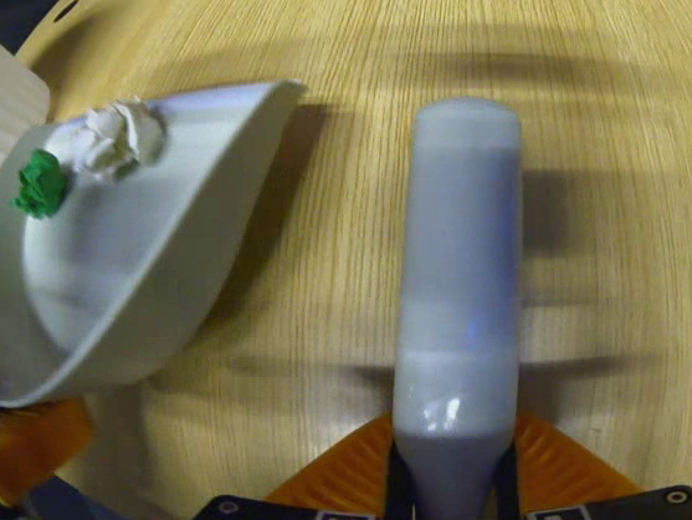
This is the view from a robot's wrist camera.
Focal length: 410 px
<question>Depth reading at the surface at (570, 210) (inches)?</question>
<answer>Around 5.9 inches</answer>
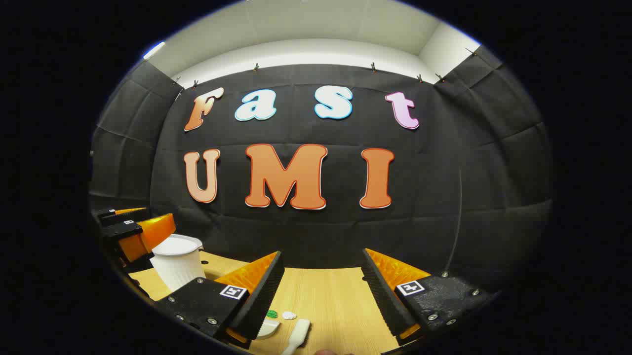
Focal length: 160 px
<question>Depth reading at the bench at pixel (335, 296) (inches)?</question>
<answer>Around 16.3 inches</answer>
